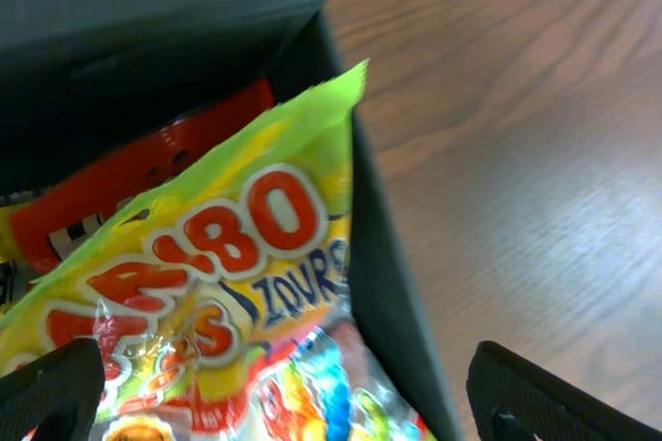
1. If the gripper needs to retreat from the red packet at (54, 224), does it go right or left from the camera's viewpoint?
right
2. If you stood in front of the camera facing into its lens, which hand would be on the side of the red packet at (54, 224): left or right?
right
